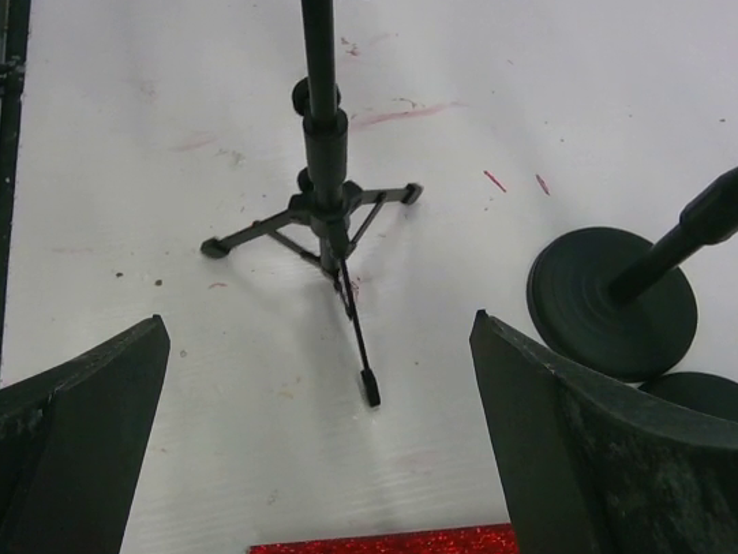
<question>How far past the fingertips, in the pointing direction, is the tripod stand near (326, 202)?</question>
<answer>About 109 millimeters</answer>
<question>Is the tripod stand near (326, 202) on the gripper's line, within 40 millimeters? Reply YES or NO.</question>
<answer>NO</answer>
